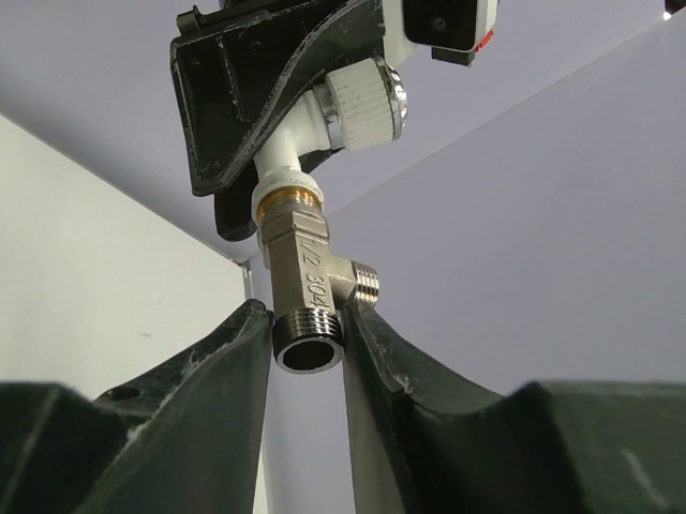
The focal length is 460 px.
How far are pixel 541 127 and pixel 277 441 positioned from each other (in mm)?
744

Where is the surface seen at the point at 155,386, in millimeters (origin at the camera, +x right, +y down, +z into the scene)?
(-32, 22, 78)

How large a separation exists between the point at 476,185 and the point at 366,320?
2.572 ft

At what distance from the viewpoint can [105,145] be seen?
765 millimetres

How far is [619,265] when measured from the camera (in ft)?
2.219

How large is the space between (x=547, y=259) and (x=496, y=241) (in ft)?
0.286

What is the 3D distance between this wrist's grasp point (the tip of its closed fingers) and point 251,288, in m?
0.938

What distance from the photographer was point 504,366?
2.306 ft

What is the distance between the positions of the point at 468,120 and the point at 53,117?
2.377ft

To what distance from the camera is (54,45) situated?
622mm

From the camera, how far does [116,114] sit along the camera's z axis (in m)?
0.725

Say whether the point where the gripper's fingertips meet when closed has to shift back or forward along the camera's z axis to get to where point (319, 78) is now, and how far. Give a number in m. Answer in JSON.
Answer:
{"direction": "forward", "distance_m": 0.061}

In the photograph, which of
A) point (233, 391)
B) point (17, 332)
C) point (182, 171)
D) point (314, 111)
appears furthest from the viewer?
point (182, 171)

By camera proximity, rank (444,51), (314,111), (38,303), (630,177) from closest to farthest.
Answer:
(314,111) < (444,51) < (38,303) < (630,177)

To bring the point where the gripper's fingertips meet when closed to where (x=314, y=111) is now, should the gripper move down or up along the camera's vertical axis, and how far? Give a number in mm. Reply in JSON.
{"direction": "up", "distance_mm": 82}

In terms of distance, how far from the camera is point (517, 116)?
872 mm

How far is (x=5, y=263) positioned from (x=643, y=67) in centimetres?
99.4

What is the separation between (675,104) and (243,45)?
0.765 meters

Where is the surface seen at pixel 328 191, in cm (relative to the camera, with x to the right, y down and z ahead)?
(-3.2, -13.7, 96.2)

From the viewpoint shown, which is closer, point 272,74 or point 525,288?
point 272,74

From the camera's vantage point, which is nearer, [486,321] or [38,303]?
[38,303]

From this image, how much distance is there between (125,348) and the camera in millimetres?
660

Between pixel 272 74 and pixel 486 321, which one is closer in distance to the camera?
pixel 272 74

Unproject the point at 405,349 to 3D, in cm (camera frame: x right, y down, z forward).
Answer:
(1.4, 2.0, 10.2)

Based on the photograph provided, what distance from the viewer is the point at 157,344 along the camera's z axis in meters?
0.720

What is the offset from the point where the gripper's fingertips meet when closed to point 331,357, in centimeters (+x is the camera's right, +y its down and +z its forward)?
(0.9, 1.2, -1.3)

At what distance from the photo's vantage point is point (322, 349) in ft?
0.446
